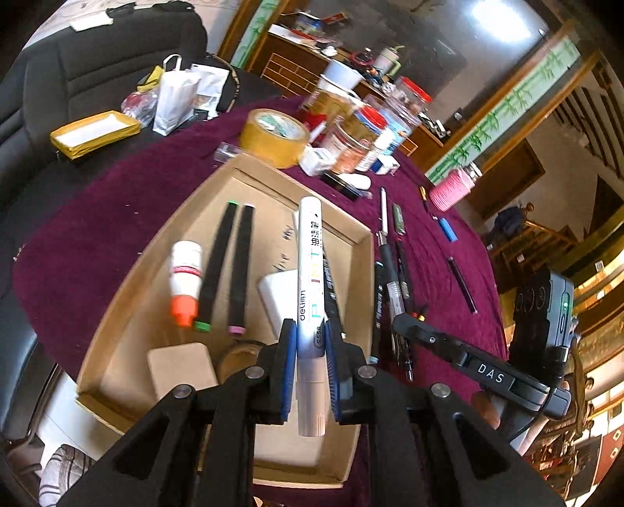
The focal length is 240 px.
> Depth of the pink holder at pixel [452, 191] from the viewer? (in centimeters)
Approximately 59.7 centimeters.
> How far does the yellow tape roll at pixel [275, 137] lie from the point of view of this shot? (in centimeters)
Approximately 30.5 centimeters.
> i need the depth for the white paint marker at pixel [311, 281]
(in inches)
Approximately 5.2 inches.
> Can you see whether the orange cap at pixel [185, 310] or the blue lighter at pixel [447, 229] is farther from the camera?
The blue lighter.
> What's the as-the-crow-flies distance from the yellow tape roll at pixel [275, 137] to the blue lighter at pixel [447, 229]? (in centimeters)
Approximately 51.5 centimeters.
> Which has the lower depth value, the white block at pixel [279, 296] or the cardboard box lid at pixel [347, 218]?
The white block.
